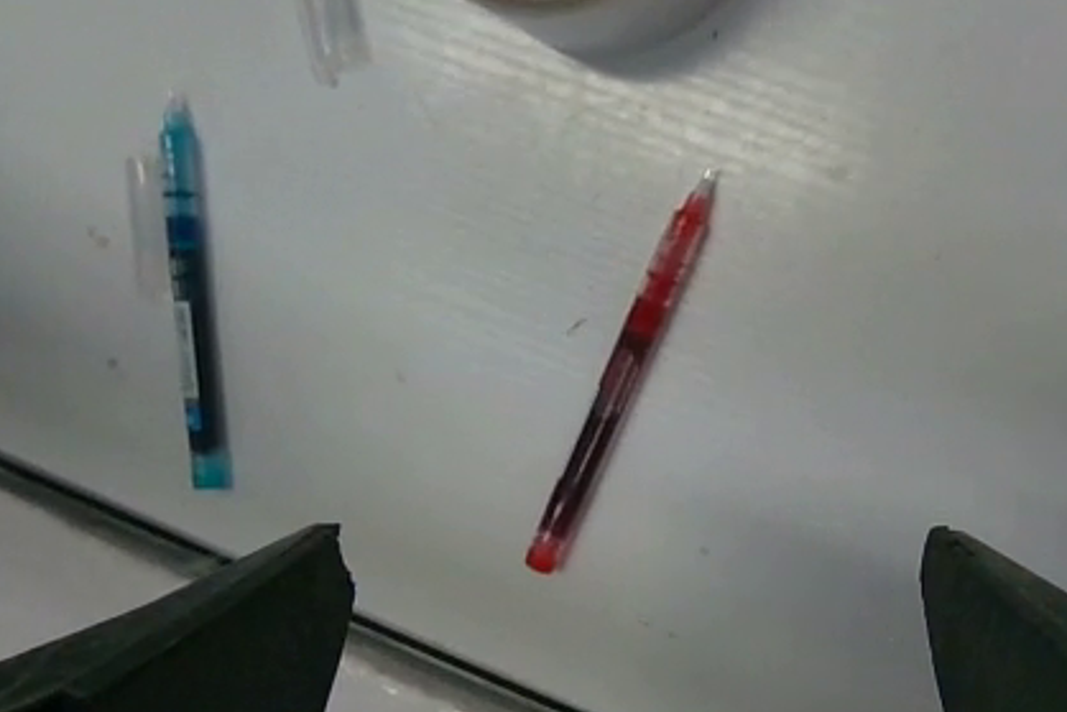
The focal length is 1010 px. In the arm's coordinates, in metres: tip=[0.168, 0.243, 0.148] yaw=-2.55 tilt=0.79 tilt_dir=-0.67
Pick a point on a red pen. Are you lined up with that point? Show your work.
Red pen: at (685, 236)
Where the gripper would land if it went straight down: (790, 439)
Error right in the picture: about -0.027 m
Error up in the picture: about 0.054 m
Picture right, in the arm's axes = (cos(yaw), sin(yaw)) = (cos(-2.55), sin(-2.55)) = (-0.830, -0.558)
Picture up, in the arm's axes = (-sin(yaw), cos(yaw)) = (0.558, -0.830)
Move = error right * picture right + error up * picture up = -0.027 * (-0.830, -0.558) + 0.054 * (0.558, -0.830) = (0.053, -0.030) m
Target = tip + move = (0.168, 0.243) + (0.053, -0.030) = (0.221, 0.213) m
Length of the move = sqrt(0.053^2 + (-0.030)^2) = 0.061 m
Lined up (within 0.02 m)? 0.061 >= 0.02, so no
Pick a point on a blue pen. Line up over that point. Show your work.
Blue pen: at (179, 146)
Where the gripper would land if it went straight down: (790, 439)
Error right in the picture: about -0.186 m
Error up in the picture: about 0.083 m
Picture right, in the arm's axes = (cos(yaw), sin(yaw)) = (cos(-2.55), sin(-2.55)) = (-0.830, -0.558)
Picture up, in the arm's axes = (-sin(yaw), cos(yaw)) = (0.558, -0.830)
Move = error right * picture right + error up * picture up = -0.186 * (-0.830, -0.558) + 0.083 * (0.558, -0.830) = (0.201, 0.035) m
Target = tip + move = (0.168, 0.243) + (0.201, 0.035) = (0.369, 0.278) m
Length of the move = sqrt(0.201^2 + 0.035^2) = 0.204 m
Lined up to begin with (within 0.02 m)? 0.204 >= 0.02, so no
